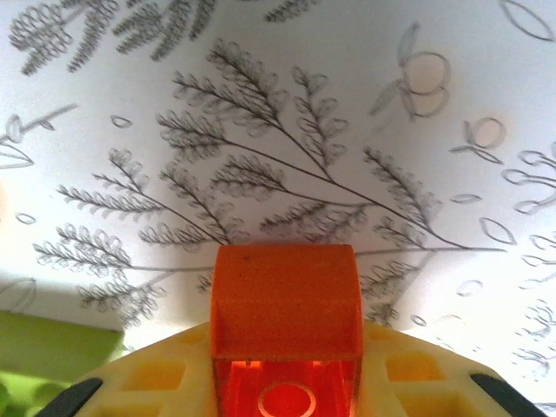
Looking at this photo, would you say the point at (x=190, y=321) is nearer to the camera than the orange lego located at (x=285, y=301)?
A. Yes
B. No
B
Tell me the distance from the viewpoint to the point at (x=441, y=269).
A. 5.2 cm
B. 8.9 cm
B
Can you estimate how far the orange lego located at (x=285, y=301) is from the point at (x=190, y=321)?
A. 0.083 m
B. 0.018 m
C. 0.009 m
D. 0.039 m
D
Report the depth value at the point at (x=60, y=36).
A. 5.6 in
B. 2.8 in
B
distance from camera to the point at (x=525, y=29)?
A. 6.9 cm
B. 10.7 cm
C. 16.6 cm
A
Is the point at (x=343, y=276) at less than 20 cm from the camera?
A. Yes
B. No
A
